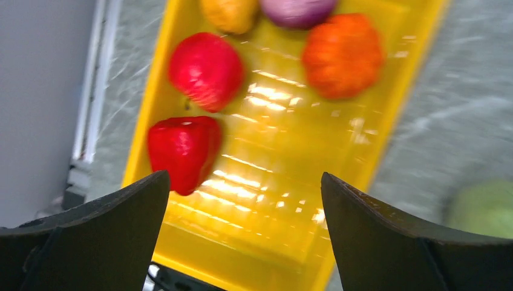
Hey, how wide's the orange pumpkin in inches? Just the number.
2.8
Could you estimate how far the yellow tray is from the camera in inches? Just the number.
13.5
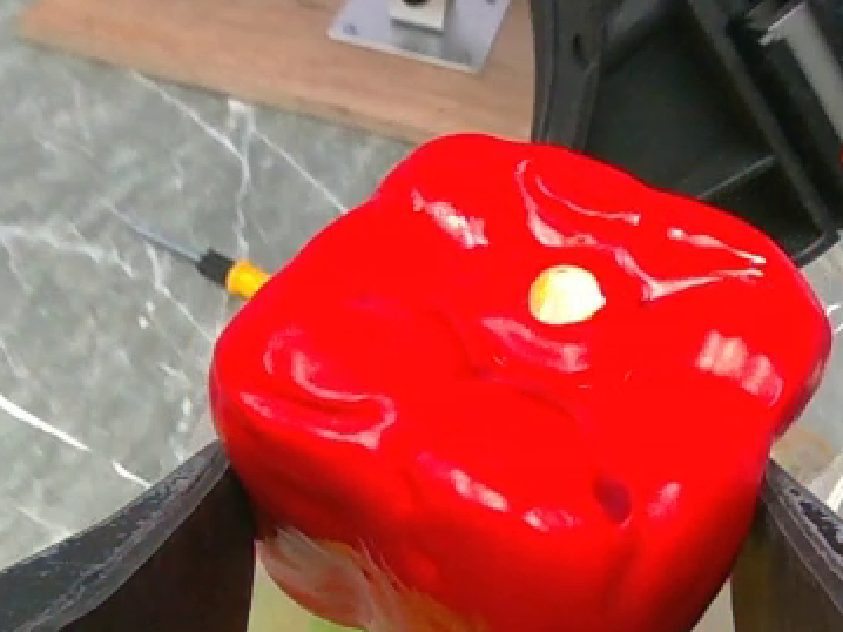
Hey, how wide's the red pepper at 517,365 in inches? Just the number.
2.6
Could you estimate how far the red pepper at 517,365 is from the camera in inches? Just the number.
4.6
